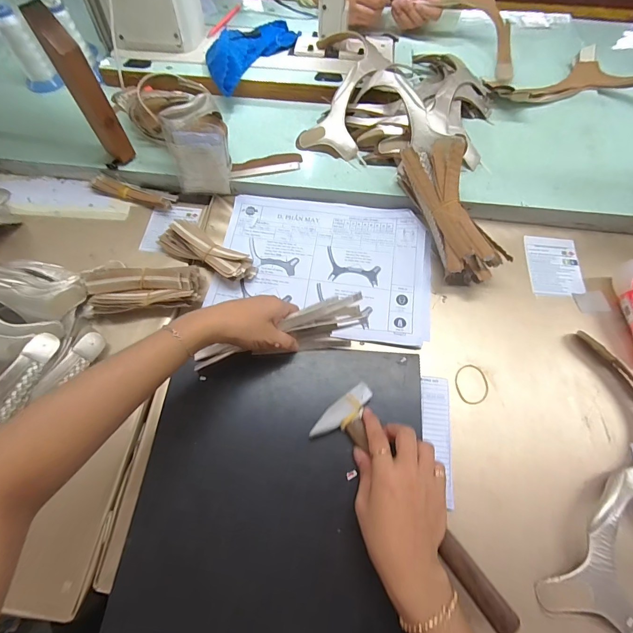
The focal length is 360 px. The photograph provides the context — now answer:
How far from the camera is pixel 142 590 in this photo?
33.9 cm

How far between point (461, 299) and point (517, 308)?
7.4 centimetres

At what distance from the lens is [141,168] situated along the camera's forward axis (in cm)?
57.6

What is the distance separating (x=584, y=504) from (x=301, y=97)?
69.9 cm

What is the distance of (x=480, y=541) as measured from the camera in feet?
1.242

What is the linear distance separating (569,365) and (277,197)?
469mm

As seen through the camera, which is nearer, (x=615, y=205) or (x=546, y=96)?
(x=615, y=205)

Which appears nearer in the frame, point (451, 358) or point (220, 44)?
point (451, 358)

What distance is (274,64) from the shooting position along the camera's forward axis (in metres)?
0.643

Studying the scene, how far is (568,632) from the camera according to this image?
344 mm

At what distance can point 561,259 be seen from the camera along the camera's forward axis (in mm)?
520

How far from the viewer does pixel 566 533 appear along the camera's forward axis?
37.7cm

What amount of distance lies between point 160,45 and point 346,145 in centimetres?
39.6

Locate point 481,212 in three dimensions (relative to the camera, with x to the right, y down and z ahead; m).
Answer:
(0.249, -0.157, 0.537)

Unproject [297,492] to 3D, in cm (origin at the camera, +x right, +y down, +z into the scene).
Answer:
(-2.1, 19.2, 38.7)

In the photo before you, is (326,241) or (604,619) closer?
(604,619)

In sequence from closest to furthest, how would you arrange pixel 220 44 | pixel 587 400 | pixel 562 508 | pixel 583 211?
pixel 562 508 → pixel 587 400 → pixel 583 211 → pixel 220 44

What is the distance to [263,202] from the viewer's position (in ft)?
1.833

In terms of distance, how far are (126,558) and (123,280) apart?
0.318 metres

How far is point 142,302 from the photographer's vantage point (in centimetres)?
45.9

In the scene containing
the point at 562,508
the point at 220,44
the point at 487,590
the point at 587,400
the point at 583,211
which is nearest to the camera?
the point at 487,590

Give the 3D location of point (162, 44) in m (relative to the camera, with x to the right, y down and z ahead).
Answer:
(-0.274, -0.485, 0.629)

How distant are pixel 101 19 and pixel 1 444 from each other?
2.387ft
